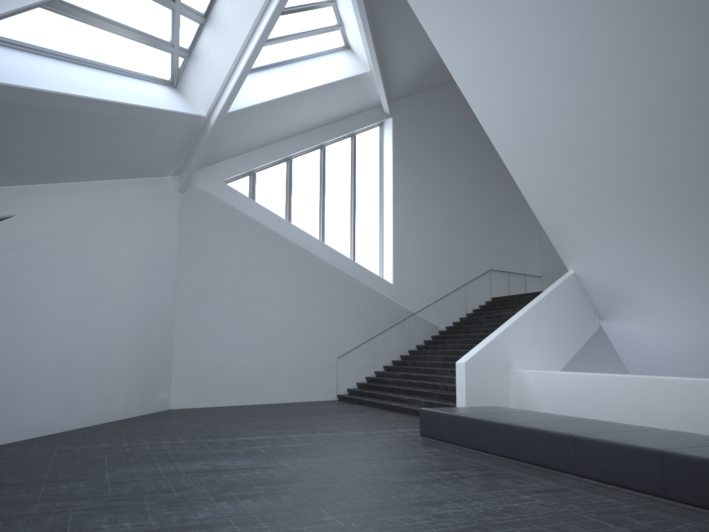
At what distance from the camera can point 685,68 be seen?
903cm

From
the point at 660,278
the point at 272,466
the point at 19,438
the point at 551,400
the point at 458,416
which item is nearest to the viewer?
the point at 272,466

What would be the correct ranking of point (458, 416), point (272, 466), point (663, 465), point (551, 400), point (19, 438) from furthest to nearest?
1. point (551, 400)
2. point (19, 438)
3. point (458, 416)
4. point (272, 466)
5. point (663, 465)

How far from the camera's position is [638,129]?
10743 mm

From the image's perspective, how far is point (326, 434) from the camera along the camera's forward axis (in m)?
10.9

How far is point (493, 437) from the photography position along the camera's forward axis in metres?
8.13

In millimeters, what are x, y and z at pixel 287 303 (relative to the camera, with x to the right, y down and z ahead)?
(-1947, 1100, 17892)

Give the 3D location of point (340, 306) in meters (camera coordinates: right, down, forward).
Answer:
(-0.44, 1.26, 19.11)

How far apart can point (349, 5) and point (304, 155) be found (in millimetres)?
5506

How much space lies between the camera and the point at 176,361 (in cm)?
1560

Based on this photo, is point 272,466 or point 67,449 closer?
point 272,466

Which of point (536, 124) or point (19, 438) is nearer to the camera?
point (19, 438)

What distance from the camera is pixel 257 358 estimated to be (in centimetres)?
1708

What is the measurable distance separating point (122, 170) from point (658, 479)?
11.5 metres

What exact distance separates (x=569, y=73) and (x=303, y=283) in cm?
997

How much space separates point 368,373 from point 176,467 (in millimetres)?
12092

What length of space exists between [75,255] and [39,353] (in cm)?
199

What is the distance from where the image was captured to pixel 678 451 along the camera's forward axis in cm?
570

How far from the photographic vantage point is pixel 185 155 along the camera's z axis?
15361 millimetres

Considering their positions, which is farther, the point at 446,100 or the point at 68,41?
the point at 446,100

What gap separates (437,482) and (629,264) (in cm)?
979

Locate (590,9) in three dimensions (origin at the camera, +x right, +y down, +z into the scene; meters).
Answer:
(3.62, -3.93, 9.41)

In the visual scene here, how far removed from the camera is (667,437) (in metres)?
6.68
